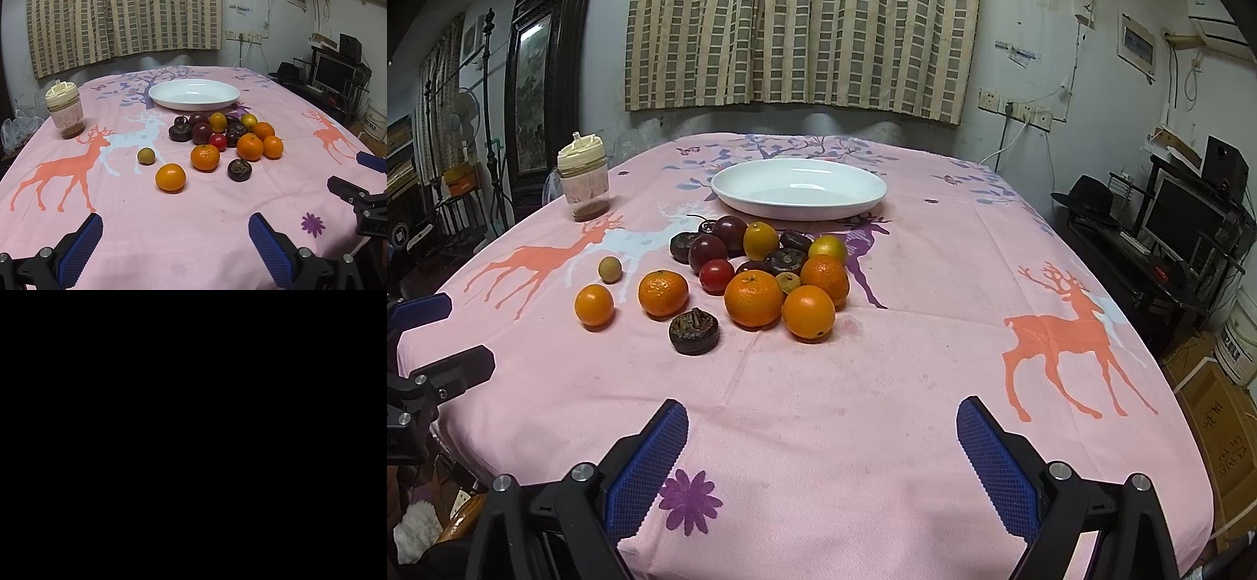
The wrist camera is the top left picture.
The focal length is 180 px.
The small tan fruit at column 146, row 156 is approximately 0.029 metres in width.
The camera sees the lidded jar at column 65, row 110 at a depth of 0.320 metres.
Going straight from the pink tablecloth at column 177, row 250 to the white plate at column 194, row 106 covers 0.312 metres.
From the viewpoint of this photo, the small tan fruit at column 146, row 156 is 0.273 metres away.
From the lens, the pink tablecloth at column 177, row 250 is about 0.164 metres away.
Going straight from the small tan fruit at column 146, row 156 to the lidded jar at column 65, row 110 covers 0.223 metres.
